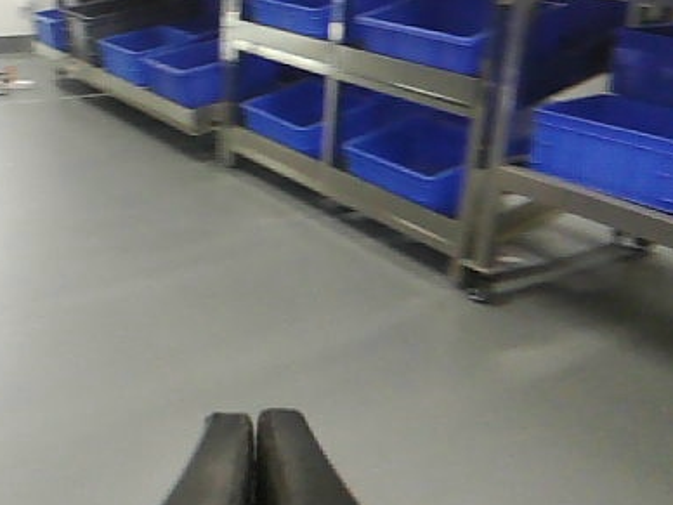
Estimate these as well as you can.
depth of the spot at x=651, y=157 (feet): 6.7
depth of the spot at x=45, y=332 (feet): 6.9
the spot at x=132, y=403 depth (feet): 6.0
